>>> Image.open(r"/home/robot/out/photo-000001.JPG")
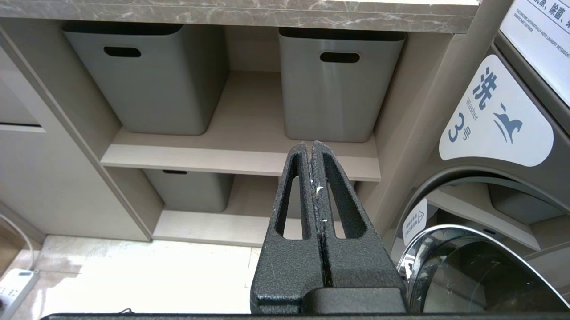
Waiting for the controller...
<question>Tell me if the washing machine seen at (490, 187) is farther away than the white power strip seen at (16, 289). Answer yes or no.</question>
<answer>no</answer>
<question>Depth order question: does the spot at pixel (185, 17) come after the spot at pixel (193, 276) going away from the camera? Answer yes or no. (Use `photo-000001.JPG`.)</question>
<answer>no</answer>
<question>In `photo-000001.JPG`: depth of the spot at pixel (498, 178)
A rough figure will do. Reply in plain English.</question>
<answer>From where the picture was taken, the spot at pixel (498, 178) is about 322 millimetres away.</answer>
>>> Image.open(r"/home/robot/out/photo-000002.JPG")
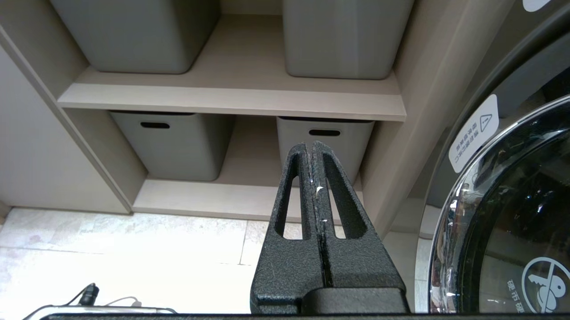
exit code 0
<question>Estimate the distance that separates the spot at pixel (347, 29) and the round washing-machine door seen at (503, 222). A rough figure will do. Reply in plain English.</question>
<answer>The Euclidean distance from the spot at pixel (347, 29) to the round washing-machine door seen at (503, 222) measures 417 millimetres.</answer>
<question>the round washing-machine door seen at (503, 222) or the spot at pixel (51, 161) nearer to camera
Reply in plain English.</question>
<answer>In the comparison between the round washing-machine door seen at (503, 222) and the spot at pixel (51, 161), the closer to the camera is the round washing-machine door seen at (503, 222).</answer>
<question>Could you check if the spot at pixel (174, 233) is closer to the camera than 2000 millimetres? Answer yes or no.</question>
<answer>yes</answer>
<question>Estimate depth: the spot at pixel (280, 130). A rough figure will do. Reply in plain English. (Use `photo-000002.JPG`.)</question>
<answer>The distance from the camera to the spot at pixel (280, 130) is 757 millimetres.</answer>
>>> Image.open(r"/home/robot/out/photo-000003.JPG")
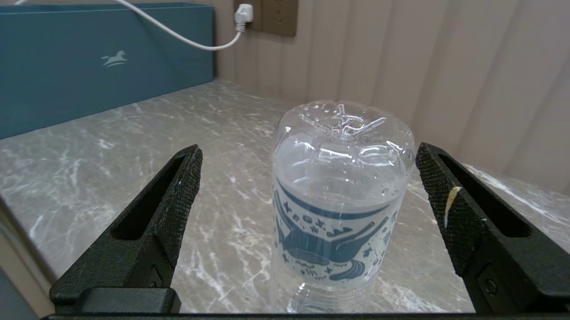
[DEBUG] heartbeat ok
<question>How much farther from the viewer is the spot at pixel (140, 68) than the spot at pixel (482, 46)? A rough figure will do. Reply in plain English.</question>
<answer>The spot at pixel (140, 68) is farther from the camera than the spot at pixel (482, 46) by 190 millimetres.</answer>
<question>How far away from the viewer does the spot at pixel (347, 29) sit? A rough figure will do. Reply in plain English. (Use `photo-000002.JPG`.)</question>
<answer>From where the picture was taken, the spot at pixel (347, 29) is about 552 millimetres away.</answer>
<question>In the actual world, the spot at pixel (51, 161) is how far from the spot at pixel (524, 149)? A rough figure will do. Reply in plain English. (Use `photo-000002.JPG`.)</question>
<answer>The real-world distance between the spot at pixel (51, 161) and the spot at pixel (524, 149) is approximately 930 millimetres.</answer>
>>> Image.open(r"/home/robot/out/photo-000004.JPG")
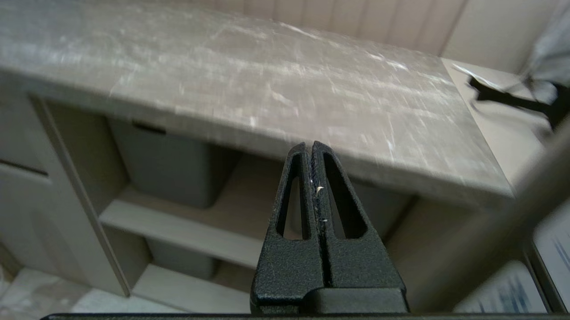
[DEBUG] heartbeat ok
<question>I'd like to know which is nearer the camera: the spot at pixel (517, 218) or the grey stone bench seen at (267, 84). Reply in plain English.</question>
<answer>Of the spot at pixel (517, 218) and the grey stone bench seen at (267, 84), the one in front from the camera's view is the spot at pixel (517, 218).</answer>
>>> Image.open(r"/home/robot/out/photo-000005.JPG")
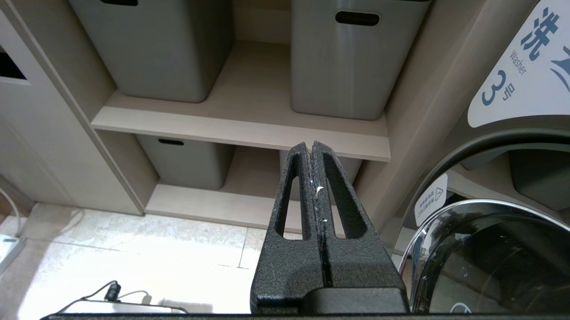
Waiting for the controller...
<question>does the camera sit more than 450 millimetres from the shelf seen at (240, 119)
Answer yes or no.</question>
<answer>yes</answer>
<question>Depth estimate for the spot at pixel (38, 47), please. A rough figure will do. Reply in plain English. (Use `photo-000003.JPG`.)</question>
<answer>The depth of the spot at pixel (38, 47) is 453 millimetres.</answer>
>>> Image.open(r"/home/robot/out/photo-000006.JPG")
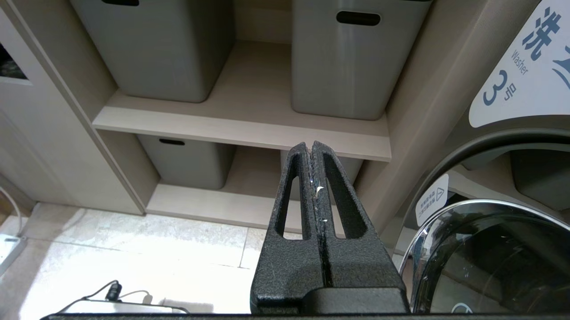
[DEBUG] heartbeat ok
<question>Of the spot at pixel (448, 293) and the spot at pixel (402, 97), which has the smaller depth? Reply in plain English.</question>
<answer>Of the spot at pixel (448, 293) and the spot at pixel (402, 97), the camera is closer to the spot at pixel (448, 293).</answer>
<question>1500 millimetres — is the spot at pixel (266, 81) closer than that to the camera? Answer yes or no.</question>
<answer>yes</answer>
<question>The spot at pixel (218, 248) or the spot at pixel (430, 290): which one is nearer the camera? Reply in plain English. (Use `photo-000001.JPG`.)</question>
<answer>Checking the spot at pixel (218, 248) against the spot at pixel (430, 290), the one with less depth is the spot at pixel (430, 290).</answer>
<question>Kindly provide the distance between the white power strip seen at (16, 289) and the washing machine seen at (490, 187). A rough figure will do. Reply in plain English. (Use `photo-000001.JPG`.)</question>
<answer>The washing machine seen at (490, 187) lies at a distance from the white power strip seen at (16, 289) of about 1309 millimetres.</answer>
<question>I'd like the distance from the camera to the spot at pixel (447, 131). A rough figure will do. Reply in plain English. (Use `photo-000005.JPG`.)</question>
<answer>The spot at pixel (447, 131) appears at a camera distance of 514 millimetres.</answer>
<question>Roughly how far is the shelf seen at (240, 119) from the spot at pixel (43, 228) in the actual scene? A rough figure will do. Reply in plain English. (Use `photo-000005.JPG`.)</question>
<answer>As the crow flies, the shelf seen at (240, 119) to the spot at pixel (43, 228) is 813 millimetres.</answer>
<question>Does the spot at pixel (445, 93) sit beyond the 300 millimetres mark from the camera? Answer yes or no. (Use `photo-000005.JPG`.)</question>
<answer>yes</answer>
